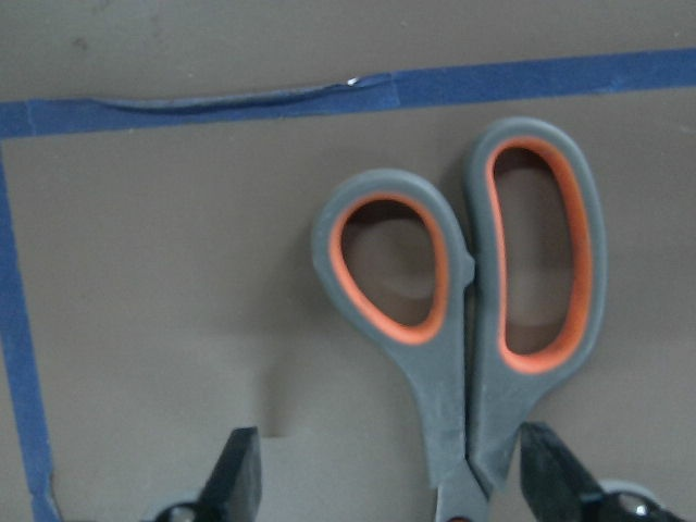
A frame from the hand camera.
- Before grasping the handle at pixel <516, 377>, should you move the gripper right? (Y/N)
= Y
- Say whether the scissors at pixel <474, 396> is left of the gripper. (Y/N)
= N
- My hand camera: how far up or down to the handle at pixel <516, 377> from my aim (inches)? A rough figure will do.
= up 1
